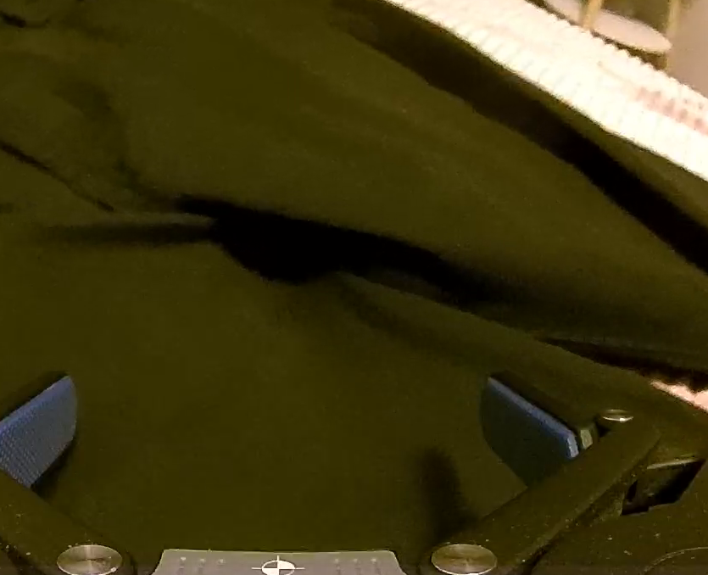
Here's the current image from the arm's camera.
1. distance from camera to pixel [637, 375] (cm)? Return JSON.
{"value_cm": 19.2}
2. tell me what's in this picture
a gripper with blue finger pads is open over a dark, wrinkled piece of fabric, with a pale ribbed textile and part of a round-topped piece of furniture in the top right.
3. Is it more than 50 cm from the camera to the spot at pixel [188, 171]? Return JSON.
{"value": false}
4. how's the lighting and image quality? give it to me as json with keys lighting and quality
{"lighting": "dim and warm, with deep shadows in the folds", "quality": "a bit soft and grainy"}
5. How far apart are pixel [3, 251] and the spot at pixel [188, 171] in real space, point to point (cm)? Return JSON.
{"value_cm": 7.4}
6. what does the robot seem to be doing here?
it looks like the open gripper is getting ready to handle some dark fabric.
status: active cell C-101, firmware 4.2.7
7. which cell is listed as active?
the active cell is C-101.
